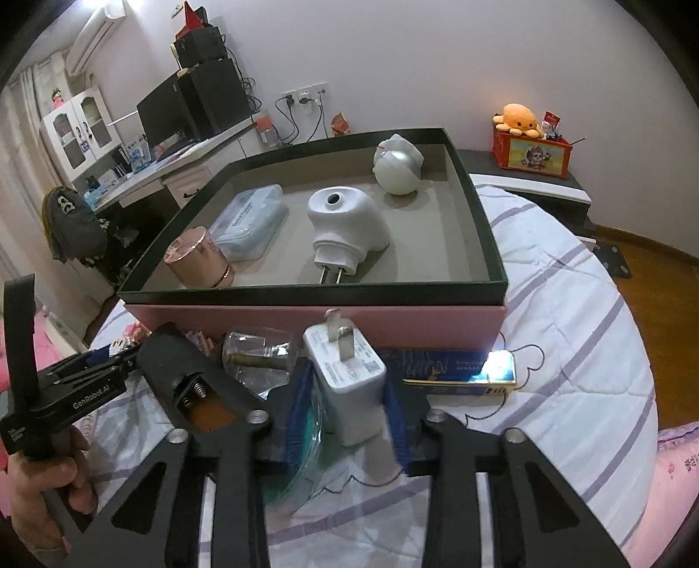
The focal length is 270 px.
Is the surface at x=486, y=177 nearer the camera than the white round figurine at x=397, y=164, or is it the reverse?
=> the white round figurine at x=397, y=164
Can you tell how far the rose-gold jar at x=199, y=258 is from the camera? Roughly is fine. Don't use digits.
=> one hundred eighty-seven millimetres
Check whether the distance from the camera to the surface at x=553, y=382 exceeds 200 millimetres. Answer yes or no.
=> no
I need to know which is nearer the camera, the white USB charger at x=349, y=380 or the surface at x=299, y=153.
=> the white USB charger at x=349, y=380
